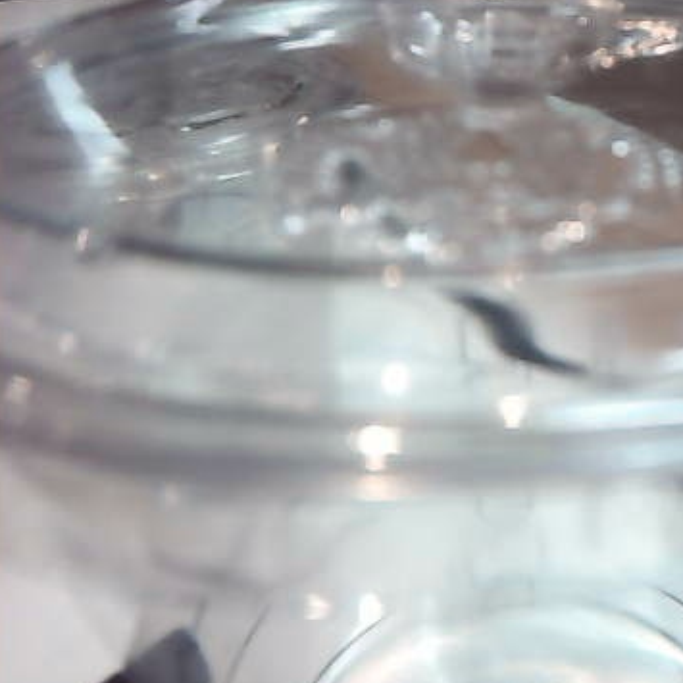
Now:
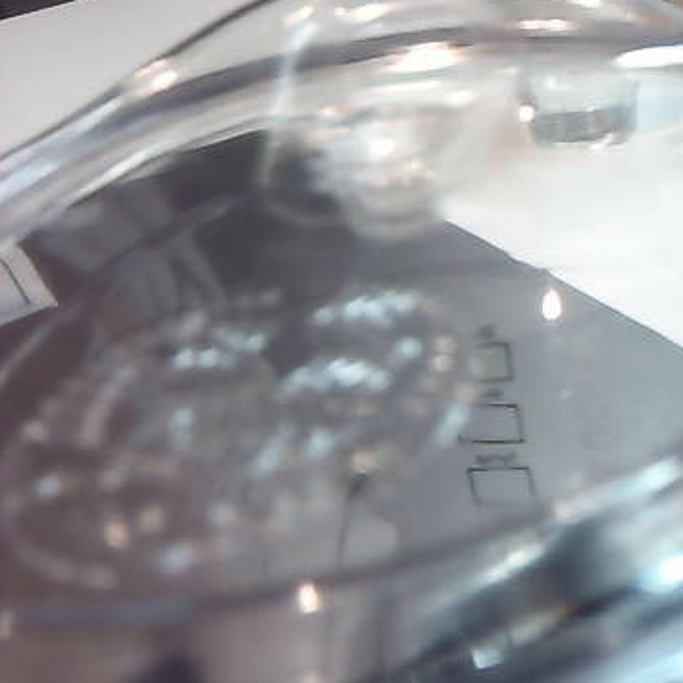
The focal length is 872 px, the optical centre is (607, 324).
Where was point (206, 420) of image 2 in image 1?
out of view
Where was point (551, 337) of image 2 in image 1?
out of view
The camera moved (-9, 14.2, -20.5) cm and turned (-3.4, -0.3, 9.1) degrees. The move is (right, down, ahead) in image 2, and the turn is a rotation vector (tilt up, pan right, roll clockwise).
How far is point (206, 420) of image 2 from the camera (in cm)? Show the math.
Match in image 1: out of view, so can't triangulate
Depth ≈ 26.8 cm
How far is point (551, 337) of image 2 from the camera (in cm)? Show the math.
Match in image 1: out of view, so can't triangulate
Depth ≈ 29.1 cm
